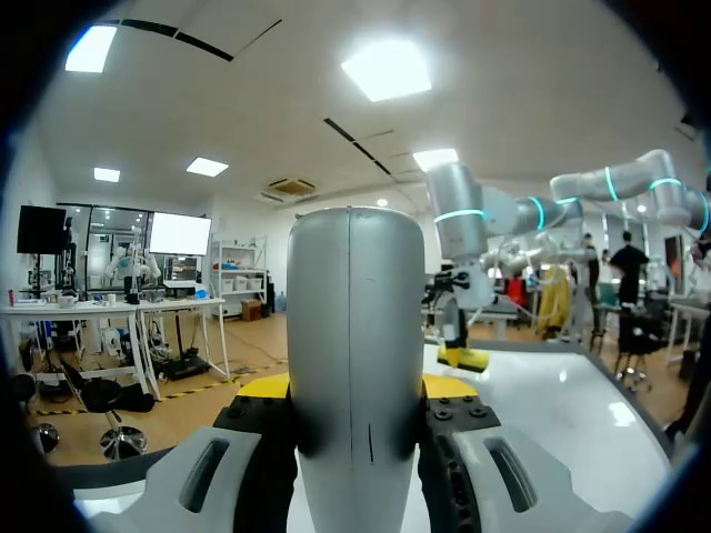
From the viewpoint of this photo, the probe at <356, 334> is 7 centimetres away.
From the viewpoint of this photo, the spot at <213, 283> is 403 centimetres away.
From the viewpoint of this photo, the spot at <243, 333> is 328 centimetres away.
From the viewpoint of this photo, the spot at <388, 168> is 342 centimetres away.
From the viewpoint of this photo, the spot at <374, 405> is 7 centimetres away.
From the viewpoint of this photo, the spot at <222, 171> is 312 centimetres away.
